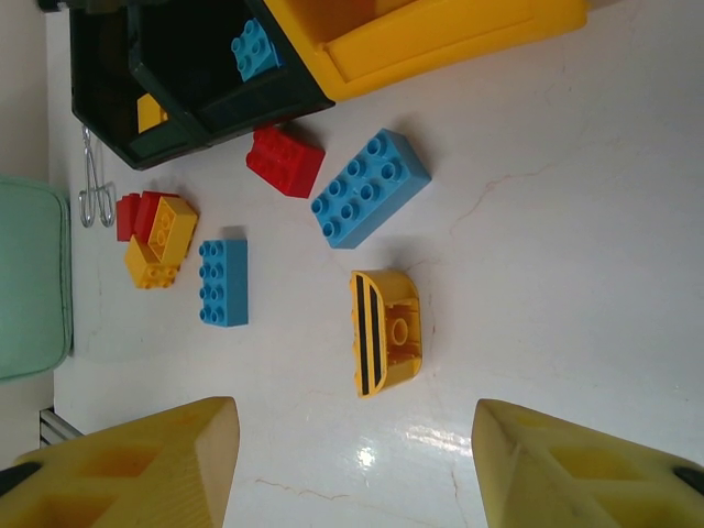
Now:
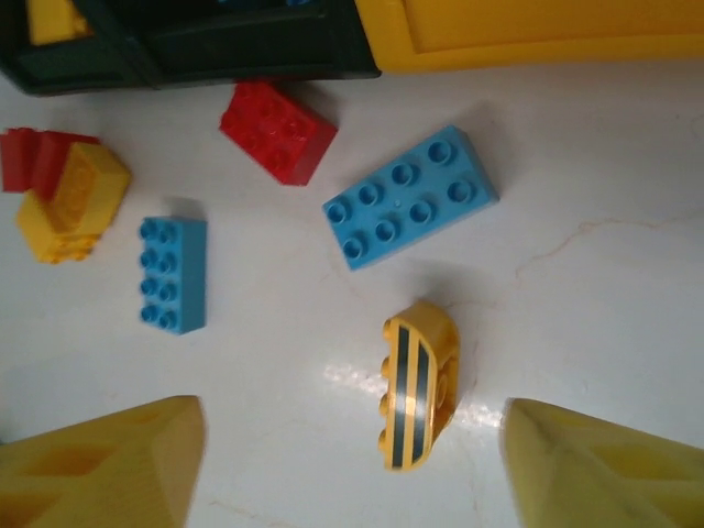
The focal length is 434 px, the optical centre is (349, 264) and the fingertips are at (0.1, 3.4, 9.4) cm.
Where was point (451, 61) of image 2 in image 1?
[367, 82]
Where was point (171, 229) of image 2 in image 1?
[218, 245]
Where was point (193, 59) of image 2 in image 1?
[224, 119]
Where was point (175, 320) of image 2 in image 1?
[223, 315]
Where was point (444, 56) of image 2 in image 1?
[363, 80]
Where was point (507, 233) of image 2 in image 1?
[440, 203]
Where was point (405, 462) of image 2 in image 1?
[370, 389]
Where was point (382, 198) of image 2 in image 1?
[345, 189]
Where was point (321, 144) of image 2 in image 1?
[314, 165]
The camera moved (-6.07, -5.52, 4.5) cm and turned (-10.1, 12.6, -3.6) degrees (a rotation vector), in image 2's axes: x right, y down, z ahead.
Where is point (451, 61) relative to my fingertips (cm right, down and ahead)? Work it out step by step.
Same point in image 1: (367, 82)
Lens distortion: small
Corrected for the turn = (367, 82) rotated by (10.1, -12.6, 3.6) degrees = (283, -21)
Disparity in x = 283 − 451 = -168 px
Pixels from centre = 283 − 349 = -66 px
Depth = (focal length × move right − pixels from centre × move ahead) ÷ disparity = (434 × (-6.07) − (-66) × 4.5) ÷ (-168) = (-2634.38 − (-297)) ÷ (-168) = -2337.38 ÷ (-168) = 13.9 cm
Right of the camera = (x − centre x) × depth ÷ focal length = (451 − 349) × 13.9 ÷ 434 = 3.3 cm
Down from the camera = (y − centre y) × depth ÷ focal length = (61 − 264) × 13.9 ÷ 434 = -6.5 cm
Offset = (right, down, depth) − fingertips = (3.3, -6.5, 13.9) − (0.1, 3.4, 9.4) = (3.2, -9.9, 4.5) cm
Would the fingertips close on that exact spot? no
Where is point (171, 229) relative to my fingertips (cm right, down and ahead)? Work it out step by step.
Same point in image 1: (218, 245)
Lens distortion: small
Corrected for the turn = (218, 245) rotated by (10.1, -12.6, 3.6) degrees = (103, 148)
Disparity in y = 148 − 229 = -81 px
Pixels from centre = 148 − 264 = -116 px
Depth = (focal length × move down − pixels from centre × move ahead) ÷ disparity = (434 × (-5.52) − (-116) × 4.5) ÷ (-81) = (-2395.68 − (-522)) ÷ (-81) = -1873.68 ÷ (-81) = 23.1 cm
Right of the camera = (x − centre x) × depth ÷ focal length = (171 − 349) × 23.1 ÷ 434 = -9.5 cm
Down from the camera = (y − centre y) × depth ÷ focal length = (229 − 264) × 23.1 ÷ 434 = -1.9 cm
Offset = (right, down, depth) − fingertips = (-9.5, -1.9, 23.1) − (0.1, 3.4, 9.4) = (-9.6, -5.3, 13.7) cm
Would the fingertips close on that exact spot? no
